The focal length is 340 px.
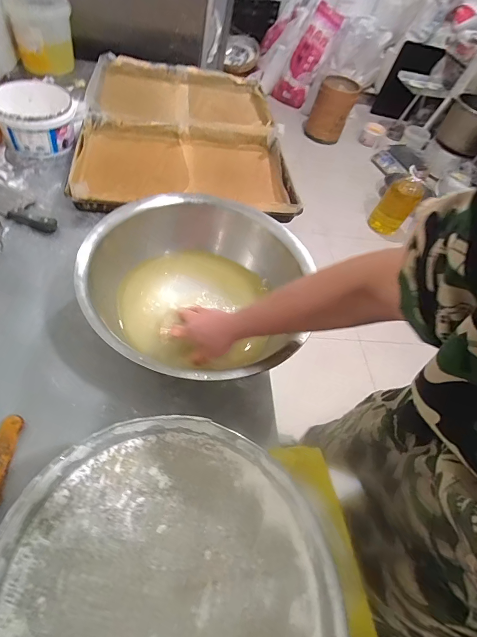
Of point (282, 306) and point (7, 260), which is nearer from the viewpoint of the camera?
point (282, 306)

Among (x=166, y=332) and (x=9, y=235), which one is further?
(x=9, y=235)

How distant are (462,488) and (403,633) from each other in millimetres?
299

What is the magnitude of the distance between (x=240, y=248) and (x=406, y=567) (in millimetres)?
583

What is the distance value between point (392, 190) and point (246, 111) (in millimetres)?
1193

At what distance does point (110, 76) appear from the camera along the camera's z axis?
3.930ft

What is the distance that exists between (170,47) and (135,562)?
1.73 meters

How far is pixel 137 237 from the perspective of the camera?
0.67 m

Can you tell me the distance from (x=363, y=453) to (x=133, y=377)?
39.5 centimetres

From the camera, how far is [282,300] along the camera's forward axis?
1.588 ft

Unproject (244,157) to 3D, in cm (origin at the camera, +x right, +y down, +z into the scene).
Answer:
(1.1, -52.4, 110.0)

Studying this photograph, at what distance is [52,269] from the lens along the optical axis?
70.1 cm

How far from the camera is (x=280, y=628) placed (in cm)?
32.1

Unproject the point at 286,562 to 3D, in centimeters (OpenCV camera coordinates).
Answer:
(4.6, 24.7, 35.4)

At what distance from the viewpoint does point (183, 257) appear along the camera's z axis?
71.6 centimetres

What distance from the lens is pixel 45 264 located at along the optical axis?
27.53 inches

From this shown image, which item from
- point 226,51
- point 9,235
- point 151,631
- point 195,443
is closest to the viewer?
point 151,631

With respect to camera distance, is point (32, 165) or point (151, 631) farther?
point (32, 165)

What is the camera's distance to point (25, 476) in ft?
1.52

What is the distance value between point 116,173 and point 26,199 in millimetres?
230

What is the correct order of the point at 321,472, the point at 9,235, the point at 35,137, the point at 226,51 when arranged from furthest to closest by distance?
the point at 226,51 → the point at 35,137 → the point at 9,235 → the point at 321,472

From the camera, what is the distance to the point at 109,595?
1.009ft

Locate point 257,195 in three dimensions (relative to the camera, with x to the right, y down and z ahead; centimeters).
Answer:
(5.1, -38.9, 107.3)
